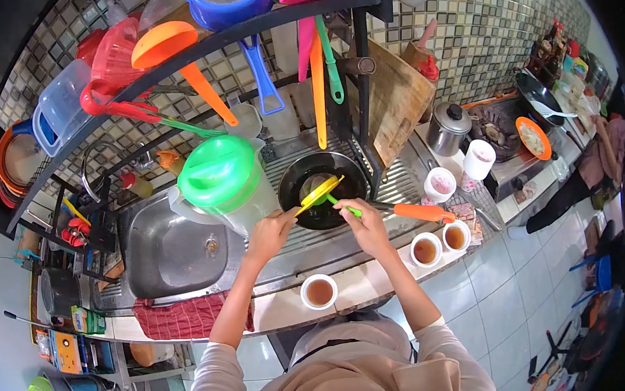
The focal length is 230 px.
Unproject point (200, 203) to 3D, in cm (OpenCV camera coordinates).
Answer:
(-20.1, 1.5, 38.3)

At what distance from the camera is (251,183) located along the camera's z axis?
39.6cm

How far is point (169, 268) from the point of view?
710 millimetres

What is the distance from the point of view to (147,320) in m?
0.49

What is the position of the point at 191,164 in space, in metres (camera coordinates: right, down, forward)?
(-0.225, -0.058, 0.388)

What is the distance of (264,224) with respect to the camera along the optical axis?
0.42 metres

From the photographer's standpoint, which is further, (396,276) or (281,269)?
(281,269)

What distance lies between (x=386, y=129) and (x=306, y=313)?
1.430ft

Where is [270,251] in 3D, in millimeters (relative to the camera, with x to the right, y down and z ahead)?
(-76, 103, 413)

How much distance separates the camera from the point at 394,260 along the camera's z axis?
380mm

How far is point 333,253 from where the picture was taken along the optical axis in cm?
54.8

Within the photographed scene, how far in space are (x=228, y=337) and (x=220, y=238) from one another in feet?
1.48

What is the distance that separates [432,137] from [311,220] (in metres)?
0.42

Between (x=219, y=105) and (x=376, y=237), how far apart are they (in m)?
0.32

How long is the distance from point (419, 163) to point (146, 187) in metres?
0.95

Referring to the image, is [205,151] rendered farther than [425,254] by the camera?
No

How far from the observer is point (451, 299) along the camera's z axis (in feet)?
3.68

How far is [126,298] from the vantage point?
1.805ft

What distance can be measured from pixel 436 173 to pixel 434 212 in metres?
0.17

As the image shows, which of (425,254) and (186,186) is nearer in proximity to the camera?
(186,186)

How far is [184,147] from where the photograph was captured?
671 mm
